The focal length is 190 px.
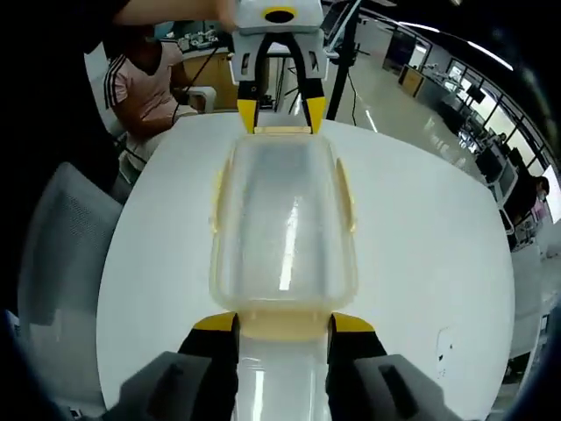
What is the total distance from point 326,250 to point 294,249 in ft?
0.12

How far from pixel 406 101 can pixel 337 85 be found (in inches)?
129.94

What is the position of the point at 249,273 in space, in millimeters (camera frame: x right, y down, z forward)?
(-34, 51, 188)

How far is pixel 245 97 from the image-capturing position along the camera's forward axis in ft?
0.53

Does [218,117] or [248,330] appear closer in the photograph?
[248,330]

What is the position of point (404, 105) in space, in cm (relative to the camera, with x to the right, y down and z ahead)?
(209.8, -202.6, 214.1)

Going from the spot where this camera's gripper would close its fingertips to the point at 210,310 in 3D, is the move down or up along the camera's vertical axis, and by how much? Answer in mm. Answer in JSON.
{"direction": "down", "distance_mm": 51}

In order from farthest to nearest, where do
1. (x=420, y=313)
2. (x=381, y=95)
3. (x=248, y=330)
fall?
(x=381, y=95) > (x=420, y=313) > (x=248, y=330)

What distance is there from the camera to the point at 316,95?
15.9 cm

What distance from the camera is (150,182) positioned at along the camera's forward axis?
27.6 cm

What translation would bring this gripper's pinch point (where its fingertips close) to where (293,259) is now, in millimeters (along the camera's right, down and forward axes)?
(1, -18, 69)

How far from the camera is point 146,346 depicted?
161 mm

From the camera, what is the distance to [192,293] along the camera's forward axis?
0.20 m

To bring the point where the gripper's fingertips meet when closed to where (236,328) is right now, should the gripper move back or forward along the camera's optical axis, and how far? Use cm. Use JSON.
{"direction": "back", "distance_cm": 4.0}

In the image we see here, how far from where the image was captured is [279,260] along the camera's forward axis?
197 mm

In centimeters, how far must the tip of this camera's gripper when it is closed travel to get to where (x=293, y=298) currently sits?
5.2

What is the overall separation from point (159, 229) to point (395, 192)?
1.351 feet

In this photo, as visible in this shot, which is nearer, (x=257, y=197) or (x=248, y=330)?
(x=248, y=330)

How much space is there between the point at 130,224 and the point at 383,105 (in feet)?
9.77

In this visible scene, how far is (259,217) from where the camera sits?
0.715 ft

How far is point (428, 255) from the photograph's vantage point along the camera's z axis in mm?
245

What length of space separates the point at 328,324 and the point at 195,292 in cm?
17.4

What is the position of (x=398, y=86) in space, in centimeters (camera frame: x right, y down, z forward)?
(269.2, -318.1, 270.9)

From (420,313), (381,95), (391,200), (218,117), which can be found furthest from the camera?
(381,95)

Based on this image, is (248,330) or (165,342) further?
(165,342)

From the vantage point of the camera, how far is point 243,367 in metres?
0.17

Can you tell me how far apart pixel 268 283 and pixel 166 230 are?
175 mm
